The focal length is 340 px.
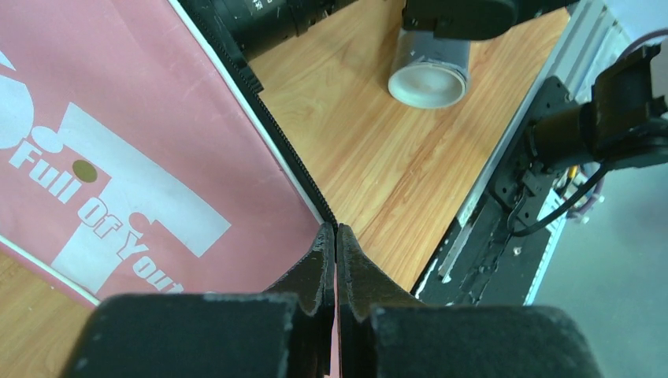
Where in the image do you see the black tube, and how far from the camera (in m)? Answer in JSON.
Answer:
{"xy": [429, 67], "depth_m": 0.271}

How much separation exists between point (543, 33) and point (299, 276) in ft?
1.658

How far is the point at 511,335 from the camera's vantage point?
0.104 ft

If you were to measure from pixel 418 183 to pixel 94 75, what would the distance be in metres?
0.255

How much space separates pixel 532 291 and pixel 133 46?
1.330 ft

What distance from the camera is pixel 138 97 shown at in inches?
6.96

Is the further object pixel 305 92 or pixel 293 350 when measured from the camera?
pixel 305 92

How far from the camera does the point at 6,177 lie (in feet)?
0.631

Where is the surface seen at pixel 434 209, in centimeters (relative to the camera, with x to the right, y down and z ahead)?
(9.0, 1.7, 32.5)

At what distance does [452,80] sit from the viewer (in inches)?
11.18

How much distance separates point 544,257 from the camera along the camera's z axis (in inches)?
14.86

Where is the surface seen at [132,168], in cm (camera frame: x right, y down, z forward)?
(-12.0, -1.4, 19.5)

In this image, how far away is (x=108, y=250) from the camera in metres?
0.211

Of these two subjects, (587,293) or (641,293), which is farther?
(641,293)

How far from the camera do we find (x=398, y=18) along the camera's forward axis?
34.1 centimetres

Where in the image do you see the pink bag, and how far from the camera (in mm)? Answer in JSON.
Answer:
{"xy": [118, 150], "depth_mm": 192}

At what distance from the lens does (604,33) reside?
0.505 metres

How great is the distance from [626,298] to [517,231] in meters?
0.219

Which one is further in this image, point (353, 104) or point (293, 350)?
point (353, 104)
